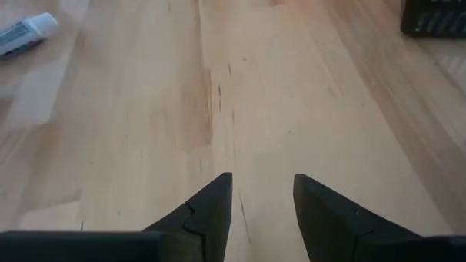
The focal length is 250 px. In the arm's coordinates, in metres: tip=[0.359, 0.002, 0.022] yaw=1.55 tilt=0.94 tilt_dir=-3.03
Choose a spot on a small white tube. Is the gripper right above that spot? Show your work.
Small white tube: at (26, 34)
Going straight down, the gripper lands at: (275, 206)
Gap right in the picture ≈ -0.246 m
Gap up in the picture ≈ 0.193 m
Picture right, in the arm's axes = (cos(yaw), sin(yaw)) = (cos(1.55), sin(1.55)) = (0.021, 1.000)
Picture up, in the arm's axes = (-sin(yaw), cos(yaw)) = (-1.000, 0.021)
Move = gap right × picture right + gap up × picture up = -0.246 × (0.021, 1.000) + 0.193 × (-1.000, 0.021) = (-0.198, -0.242) m
Target = tip + move = (0.359, 0.002) + (-0.198, -0.242) = (0.161, -0.240) m
Length of the move = √((-0.198)² + (-0.242)²) = 0.313 m
Lined up (within 0.02 m)? 0.313 ≥ 0.02, so no
